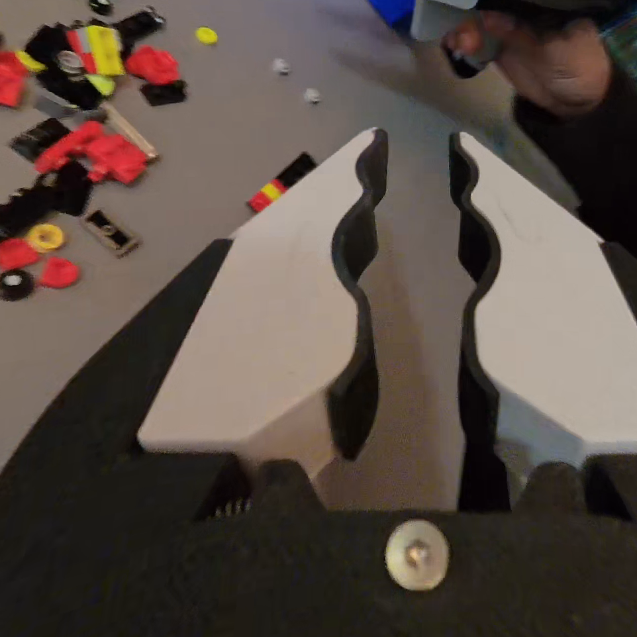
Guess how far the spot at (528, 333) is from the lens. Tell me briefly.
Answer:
Estimated at 3 in.
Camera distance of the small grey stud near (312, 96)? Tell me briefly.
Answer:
10 in, roughly.
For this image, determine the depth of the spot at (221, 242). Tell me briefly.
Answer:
The camera is 4 in from the spot at (221, 242).
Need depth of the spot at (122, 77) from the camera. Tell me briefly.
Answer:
Roughly 8 in.
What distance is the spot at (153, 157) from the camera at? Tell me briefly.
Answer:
Its depth is about 8 in.
